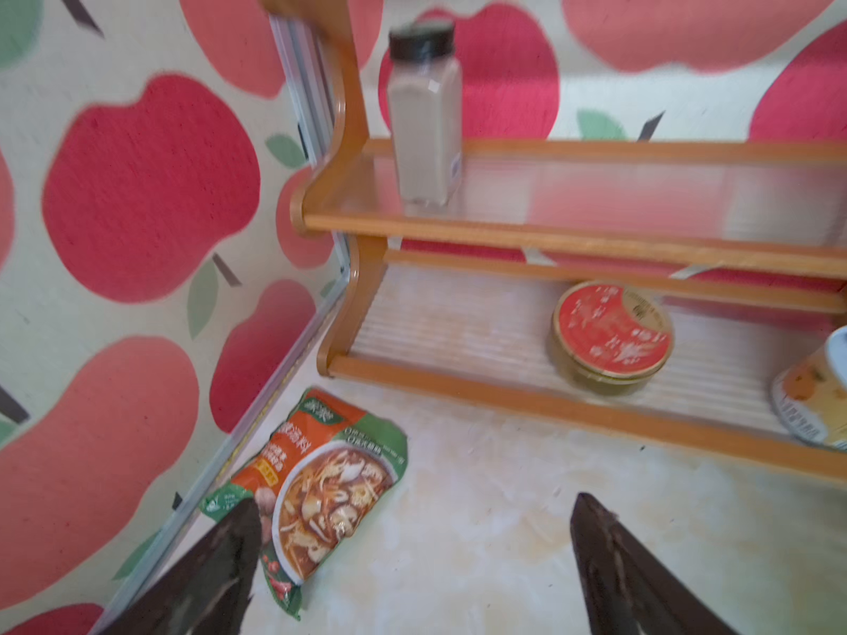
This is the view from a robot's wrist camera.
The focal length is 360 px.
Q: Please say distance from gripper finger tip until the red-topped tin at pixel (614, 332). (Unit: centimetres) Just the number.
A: 28.8
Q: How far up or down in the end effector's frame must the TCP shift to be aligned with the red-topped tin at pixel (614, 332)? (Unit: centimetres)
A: down by 6.9
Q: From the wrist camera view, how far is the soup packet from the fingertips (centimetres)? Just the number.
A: 21.6
